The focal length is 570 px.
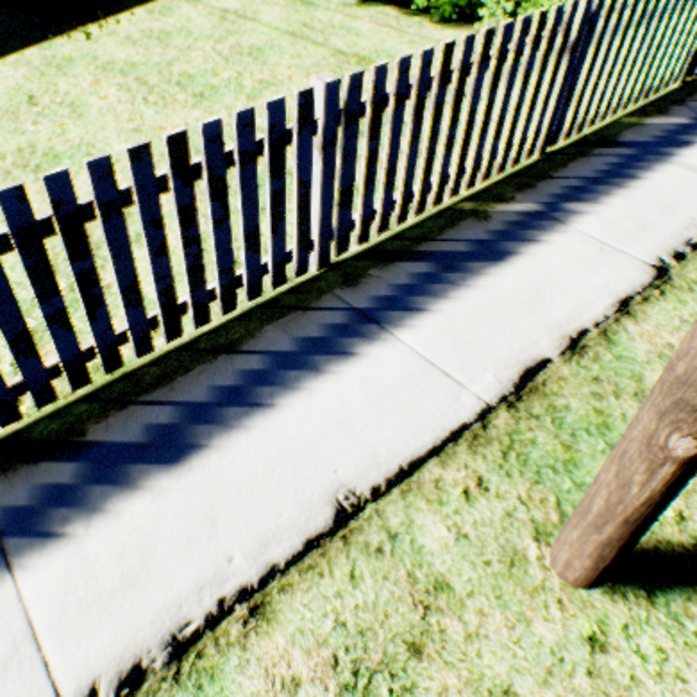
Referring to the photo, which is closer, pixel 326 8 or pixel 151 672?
pixel 151 672

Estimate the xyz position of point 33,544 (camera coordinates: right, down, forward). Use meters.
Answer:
(-1.35, 0.83, 2.33)

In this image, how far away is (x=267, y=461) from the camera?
272 cm

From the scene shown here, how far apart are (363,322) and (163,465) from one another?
1433 mm

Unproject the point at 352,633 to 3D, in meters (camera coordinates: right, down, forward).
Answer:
(0.00, 1.06, 2.24)

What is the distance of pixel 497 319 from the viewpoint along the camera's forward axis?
3.55 metres

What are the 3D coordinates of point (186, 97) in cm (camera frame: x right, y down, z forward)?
(-179, -278, 594)

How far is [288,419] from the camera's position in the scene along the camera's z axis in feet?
9.53

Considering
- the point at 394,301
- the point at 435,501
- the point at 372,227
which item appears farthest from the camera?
the point at 372,227

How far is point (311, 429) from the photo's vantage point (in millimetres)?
2873

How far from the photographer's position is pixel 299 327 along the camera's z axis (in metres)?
3.37

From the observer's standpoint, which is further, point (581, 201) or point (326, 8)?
point (326, 8)

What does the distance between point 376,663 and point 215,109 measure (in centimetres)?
531

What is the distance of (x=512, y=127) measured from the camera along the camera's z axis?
180 inches

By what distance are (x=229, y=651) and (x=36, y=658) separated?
71cm

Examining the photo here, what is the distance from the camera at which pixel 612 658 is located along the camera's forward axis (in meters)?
2.30

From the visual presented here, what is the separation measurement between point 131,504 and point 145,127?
4.23 meters

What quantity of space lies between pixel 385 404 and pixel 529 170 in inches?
111

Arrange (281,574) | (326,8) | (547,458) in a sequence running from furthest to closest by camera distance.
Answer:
(326,8)
(547,458)
(281,574)

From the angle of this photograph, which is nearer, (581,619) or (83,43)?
(581,619)

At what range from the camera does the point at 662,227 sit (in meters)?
4.34

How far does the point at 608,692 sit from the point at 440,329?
5.98ft

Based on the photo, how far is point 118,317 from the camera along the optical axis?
346 centimetres
